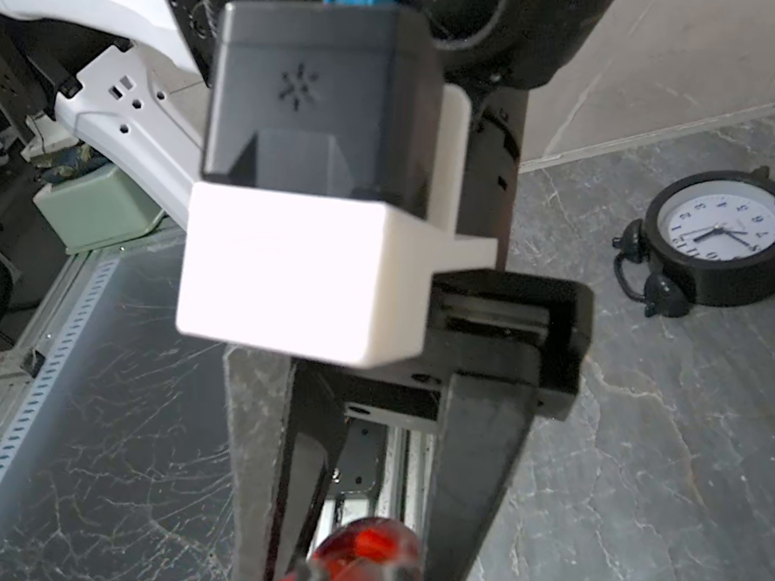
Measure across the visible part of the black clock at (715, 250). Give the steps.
True size ≈ 10.8 cm
Edge pixels: (702, 174), (726, 306)
Size in the image = √((726 − 702)² + (306 − 174)²) = 134 px
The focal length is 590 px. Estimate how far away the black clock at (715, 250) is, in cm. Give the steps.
Distance = focal length × true size / size in the image = 590 × 10.8 / 134 = 47.6 cm
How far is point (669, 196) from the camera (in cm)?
49.2
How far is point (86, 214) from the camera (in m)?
0.872
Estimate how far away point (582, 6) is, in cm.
13.4
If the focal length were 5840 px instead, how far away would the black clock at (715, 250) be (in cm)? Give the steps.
Distance = focal length × true size / size in the image = 5840 × 10.8 / 134 = 470.7 cm
